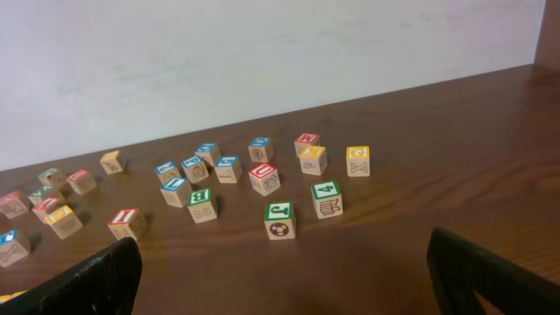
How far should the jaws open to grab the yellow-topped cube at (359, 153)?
About 2.9 centimeters.
